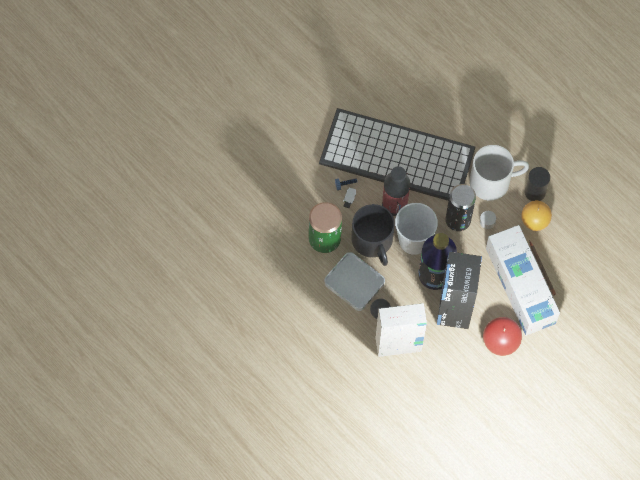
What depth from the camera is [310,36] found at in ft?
14.143

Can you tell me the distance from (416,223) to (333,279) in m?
0.205

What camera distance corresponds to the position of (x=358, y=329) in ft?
13.372

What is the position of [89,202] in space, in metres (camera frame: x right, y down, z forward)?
(-0.475, -0.077, 4.170)

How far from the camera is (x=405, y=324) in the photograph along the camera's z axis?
12.762 feet

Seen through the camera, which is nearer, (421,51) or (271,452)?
(271,452)

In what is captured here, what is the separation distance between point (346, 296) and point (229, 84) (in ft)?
1.750

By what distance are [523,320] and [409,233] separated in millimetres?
301

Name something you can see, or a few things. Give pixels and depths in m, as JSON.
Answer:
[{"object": "cup", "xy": [415, 226], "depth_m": 4.144}, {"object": "can", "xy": [325, 227], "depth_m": 4.023}]

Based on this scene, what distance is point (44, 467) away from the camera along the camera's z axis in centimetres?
396.8

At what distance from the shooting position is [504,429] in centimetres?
400.3

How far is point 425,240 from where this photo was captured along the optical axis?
4035mm

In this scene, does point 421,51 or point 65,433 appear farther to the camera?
point 421,51

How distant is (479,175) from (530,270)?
22.0 cm

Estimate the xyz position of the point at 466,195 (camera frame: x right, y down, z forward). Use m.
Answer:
(0.292, -0.089, 4.038)

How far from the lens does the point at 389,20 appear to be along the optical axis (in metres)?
4.326

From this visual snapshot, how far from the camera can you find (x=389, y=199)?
13.425 ft
